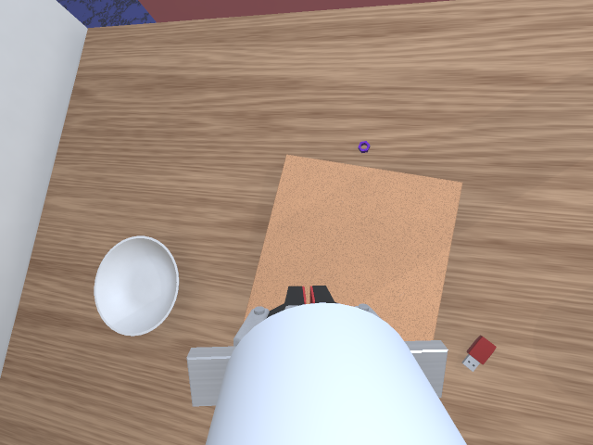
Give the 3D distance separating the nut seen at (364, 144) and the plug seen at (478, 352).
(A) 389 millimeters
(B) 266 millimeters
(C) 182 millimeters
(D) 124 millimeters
(B) 266 millimeters
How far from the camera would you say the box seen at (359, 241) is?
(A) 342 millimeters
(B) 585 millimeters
(A) 342 millimeters
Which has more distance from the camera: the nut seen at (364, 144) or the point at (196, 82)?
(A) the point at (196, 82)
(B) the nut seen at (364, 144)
(A) the point at (196, 82)
